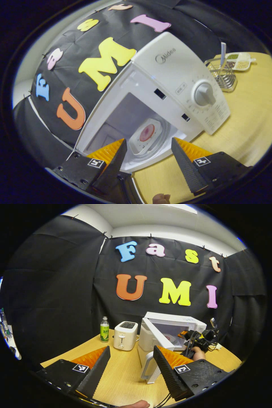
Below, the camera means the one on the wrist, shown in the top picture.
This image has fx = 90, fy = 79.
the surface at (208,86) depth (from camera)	113 mm
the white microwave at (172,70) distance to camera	109 mm
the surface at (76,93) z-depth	529 mm
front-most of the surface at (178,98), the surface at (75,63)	the surface at (178,98)
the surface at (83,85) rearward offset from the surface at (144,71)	406 mm
